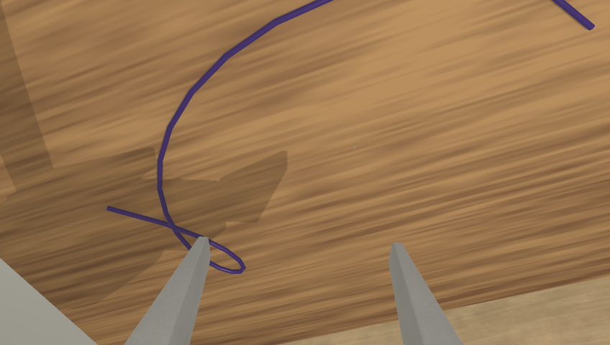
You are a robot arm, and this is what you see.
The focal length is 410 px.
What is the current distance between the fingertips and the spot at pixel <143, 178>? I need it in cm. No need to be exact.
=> 17 cm.
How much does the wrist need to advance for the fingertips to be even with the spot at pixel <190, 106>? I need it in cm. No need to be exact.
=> 12 cm.
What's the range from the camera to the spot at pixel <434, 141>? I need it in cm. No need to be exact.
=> 26 cm.
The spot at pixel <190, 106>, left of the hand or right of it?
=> Left.
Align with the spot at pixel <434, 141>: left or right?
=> Right.
